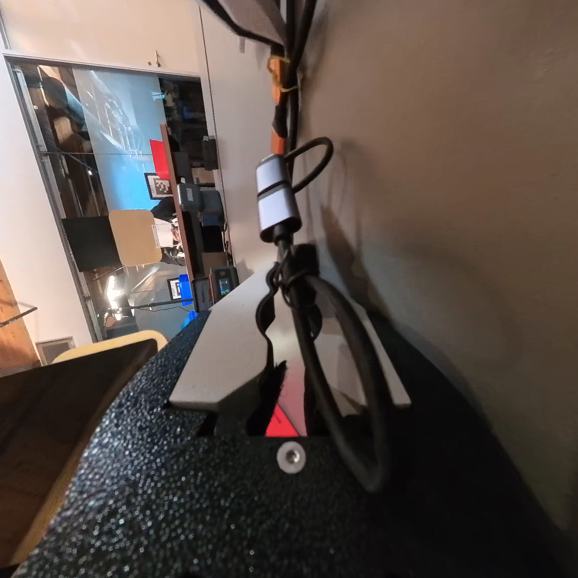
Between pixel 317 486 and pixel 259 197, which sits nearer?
pixel 317 486

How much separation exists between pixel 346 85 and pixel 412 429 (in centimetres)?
11.7

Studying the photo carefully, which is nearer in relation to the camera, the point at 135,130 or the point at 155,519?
the point at 155,519

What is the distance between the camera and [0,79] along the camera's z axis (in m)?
2.63

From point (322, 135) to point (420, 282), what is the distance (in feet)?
0.28

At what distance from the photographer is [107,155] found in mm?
3137

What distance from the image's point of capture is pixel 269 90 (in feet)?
0.56

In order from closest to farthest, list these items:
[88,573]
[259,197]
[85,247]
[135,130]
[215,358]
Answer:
[88,573] → [215,358] → [259,197] → [85,247] → [135,130]

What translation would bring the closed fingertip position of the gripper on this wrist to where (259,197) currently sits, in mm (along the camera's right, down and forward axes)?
(-13, -26, -43)

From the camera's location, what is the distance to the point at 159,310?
12.352 ft

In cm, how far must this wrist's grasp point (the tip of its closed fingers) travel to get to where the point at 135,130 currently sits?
418.5

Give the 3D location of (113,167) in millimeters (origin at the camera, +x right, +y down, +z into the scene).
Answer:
(-2313, -1596, 3187)

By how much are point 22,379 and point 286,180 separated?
650 mm

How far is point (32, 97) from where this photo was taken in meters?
2.80

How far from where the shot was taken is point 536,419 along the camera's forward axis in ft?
0.17

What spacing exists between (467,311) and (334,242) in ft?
0.22

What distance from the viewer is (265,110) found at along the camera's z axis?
185 millimetres

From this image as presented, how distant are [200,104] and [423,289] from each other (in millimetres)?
4371

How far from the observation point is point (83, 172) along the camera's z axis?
3.11m

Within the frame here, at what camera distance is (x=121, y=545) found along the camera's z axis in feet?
0.13

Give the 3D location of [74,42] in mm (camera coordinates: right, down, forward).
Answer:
(-2473, -2841, 2796)

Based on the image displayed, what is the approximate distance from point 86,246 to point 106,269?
107.99 inches

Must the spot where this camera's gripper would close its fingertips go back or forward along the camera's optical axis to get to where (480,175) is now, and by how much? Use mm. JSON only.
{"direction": "back", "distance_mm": 97}

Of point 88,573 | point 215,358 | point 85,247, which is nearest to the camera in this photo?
point 88,573

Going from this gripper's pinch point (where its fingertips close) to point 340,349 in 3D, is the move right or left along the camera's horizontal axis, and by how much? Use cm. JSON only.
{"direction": "right", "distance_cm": 1.7}

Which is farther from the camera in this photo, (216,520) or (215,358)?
(215,358)

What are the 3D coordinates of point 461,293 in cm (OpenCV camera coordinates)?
(4.5, 0.1, 6.4)
